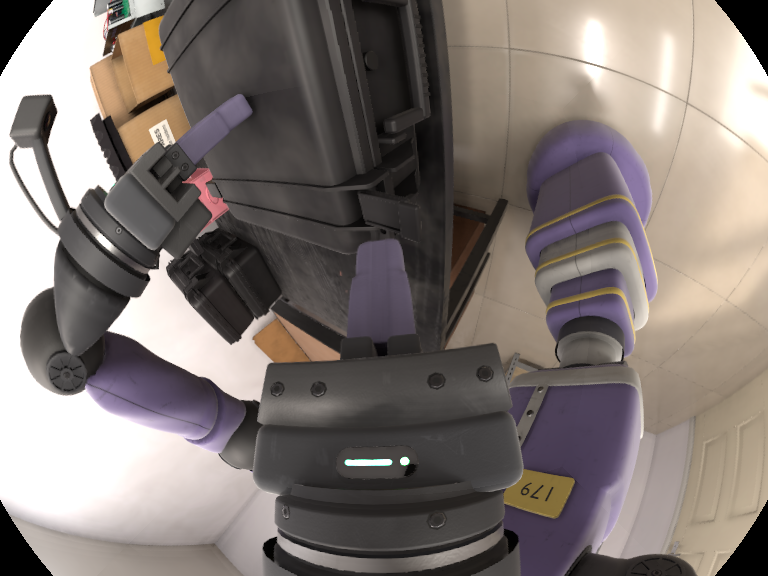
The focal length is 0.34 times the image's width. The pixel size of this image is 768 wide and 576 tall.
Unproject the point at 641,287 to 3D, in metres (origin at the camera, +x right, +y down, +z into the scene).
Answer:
(0.422, -0.001, 0.287)

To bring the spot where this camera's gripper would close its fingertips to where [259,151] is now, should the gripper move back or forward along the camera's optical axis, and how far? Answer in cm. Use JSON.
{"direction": "forward", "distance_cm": 3.5}

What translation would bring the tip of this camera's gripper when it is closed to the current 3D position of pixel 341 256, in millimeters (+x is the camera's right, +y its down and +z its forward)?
(-71, -36, 315)

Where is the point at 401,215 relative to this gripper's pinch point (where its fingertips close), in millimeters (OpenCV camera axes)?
(11, -22, 11)

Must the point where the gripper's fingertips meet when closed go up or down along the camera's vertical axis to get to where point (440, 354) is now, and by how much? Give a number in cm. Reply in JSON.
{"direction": "down", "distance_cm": 3.5}

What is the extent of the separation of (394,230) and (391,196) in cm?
2.2

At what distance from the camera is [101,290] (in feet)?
0.247

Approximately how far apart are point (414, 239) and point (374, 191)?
0.037 metres

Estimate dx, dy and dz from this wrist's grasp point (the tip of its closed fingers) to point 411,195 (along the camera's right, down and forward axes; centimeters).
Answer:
(1.7, -3.5, 1.3)

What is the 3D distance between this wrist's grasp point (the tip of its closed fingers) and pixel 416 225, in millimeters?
27

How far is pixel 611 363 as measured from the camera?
241 millimetres

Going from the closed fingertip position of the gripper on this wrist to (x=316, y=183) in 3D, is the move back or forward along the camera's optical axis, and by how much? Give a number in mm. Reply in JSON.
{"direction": "forward", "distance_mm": 28}

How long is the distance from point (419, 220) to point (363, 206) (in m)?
0.042

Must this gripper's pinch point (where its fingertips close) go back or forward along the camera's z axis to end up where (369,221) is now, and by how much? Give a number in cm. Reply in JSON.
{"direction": "forward", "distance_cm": 3.6}

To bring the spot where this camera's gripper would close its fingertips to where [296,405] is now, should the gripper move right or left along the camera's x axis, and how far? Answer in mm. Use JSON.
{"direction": "left", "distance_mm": 22}

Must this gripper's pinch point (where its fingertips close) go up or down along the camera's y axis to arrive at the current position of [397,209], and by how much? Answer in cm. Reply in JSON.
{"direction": "up", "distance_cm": 2.7}

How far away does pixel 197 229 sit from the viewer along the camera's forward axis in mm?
127

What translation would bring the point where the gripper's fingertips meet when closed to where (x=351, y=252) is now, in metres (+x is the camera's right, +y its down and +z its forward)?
(-0.023, -0.010, 0.069)

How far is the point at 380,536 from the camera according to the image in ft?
0.105

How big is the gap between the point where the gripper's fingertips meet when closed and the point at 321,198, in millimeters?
69
